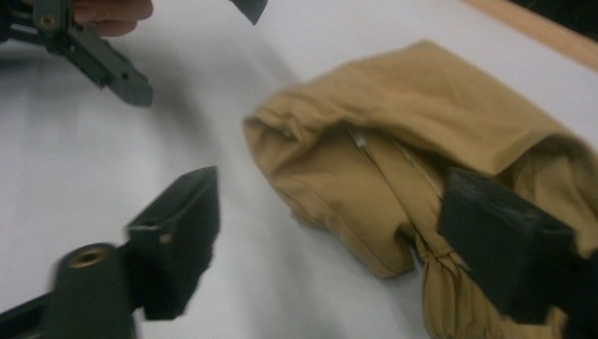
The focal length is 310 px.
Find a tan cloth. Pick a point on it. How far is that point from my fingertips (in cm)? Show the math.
Where the fingertips would meet: at (322, 187), depth ≈ 11.2 cm
Tan cloth: at (357, 137), depth ≈ 16.5 cm
Forward = object depth - fingertip depth = 16.5 - 11.2 = 5.3 cm
Right of the fingertips ≈ 2.3 cm
Down from the fingertips ≈ -2.3 cm
Straight-line distance = sqrt(forward^2 + right^2 + down^2) = sqrt(5.3^2 + 2.3^2 + (-2.3)^2) = 6.2 cm
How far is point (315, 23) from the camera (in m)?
0.339
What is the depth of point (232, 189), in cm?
20.0
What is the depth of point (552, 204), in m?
0.132
